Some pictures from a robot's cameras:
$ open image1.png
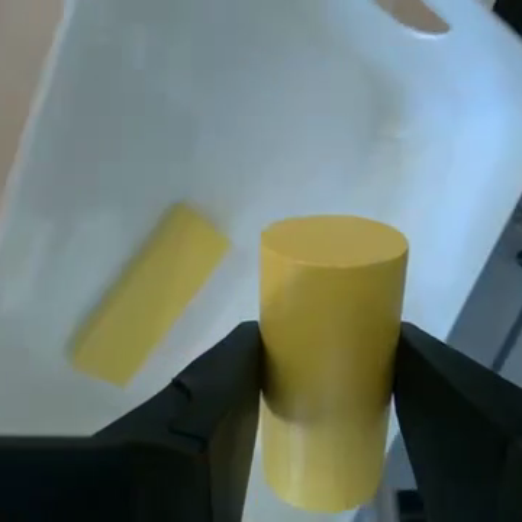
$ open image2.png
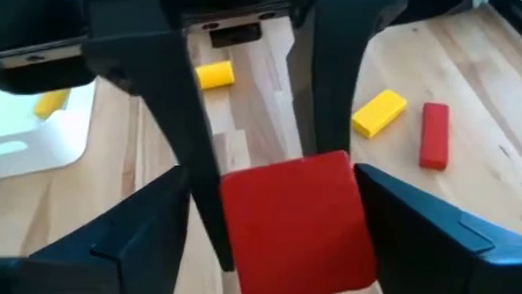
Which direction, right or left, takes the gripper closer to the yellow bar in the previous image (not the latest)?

left

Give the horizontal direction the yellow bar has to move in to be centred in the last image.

left

